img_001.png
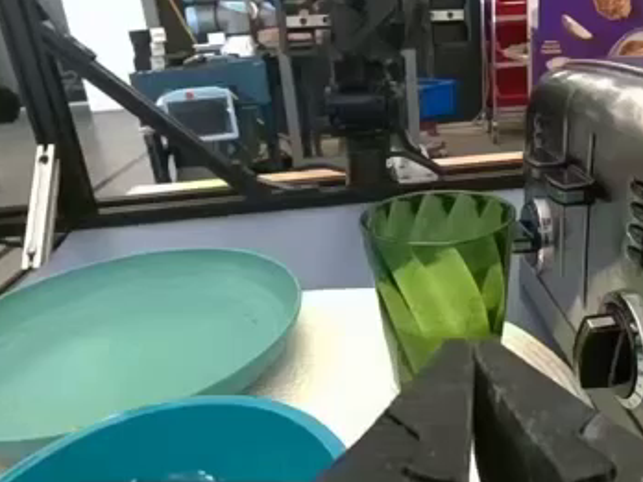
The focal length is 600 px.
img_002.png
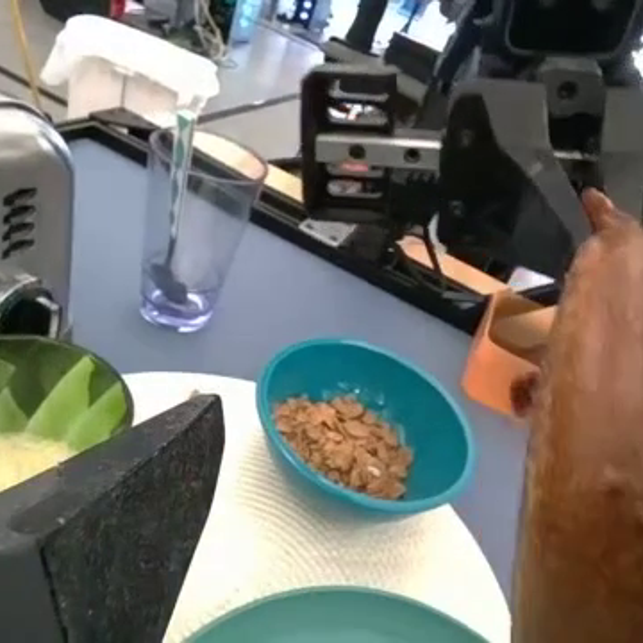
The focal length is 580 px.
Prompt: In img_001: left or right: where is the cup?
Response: Right

